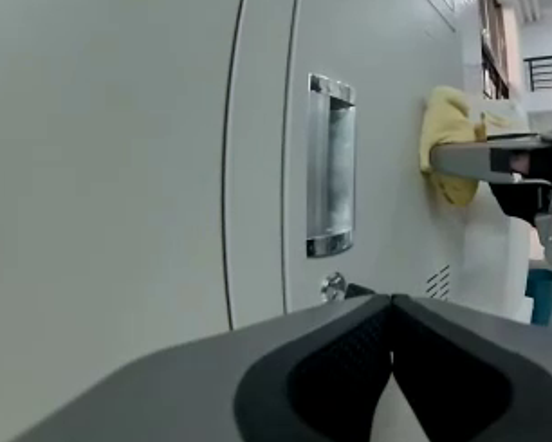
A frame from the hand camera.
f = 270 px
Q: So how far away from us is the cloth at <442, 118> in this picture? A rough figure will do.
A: Its depth is about 20 cm.
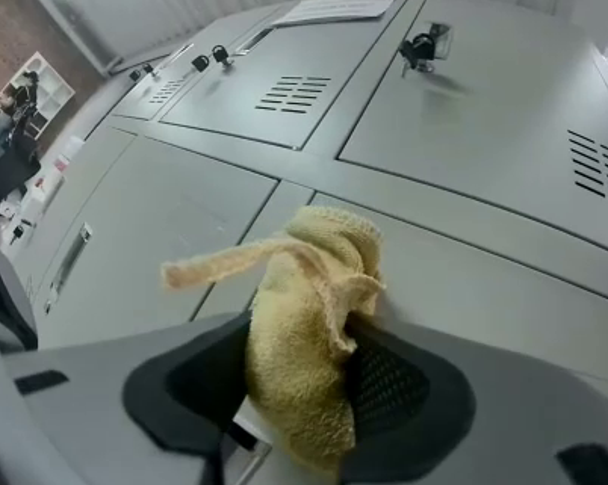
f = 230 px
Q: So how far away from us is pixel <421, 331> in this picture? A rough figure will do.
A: Its depth is about 8 cm.
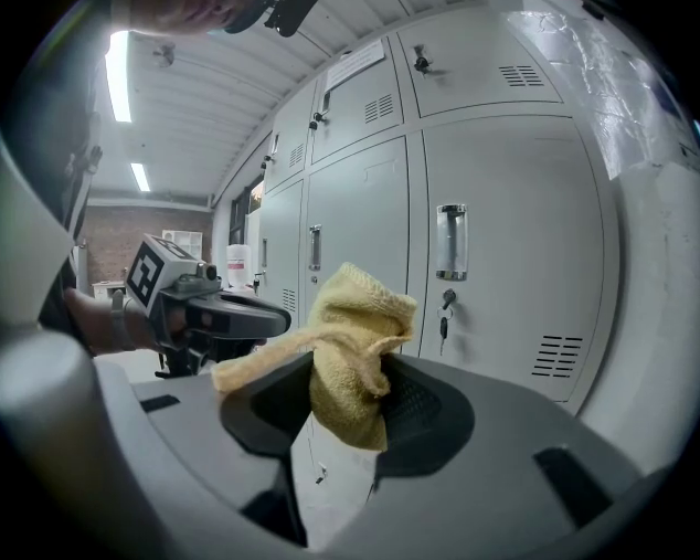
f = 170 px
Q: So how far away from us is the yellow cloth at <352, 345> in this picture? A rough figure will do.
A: Its depth is about 8 cm.
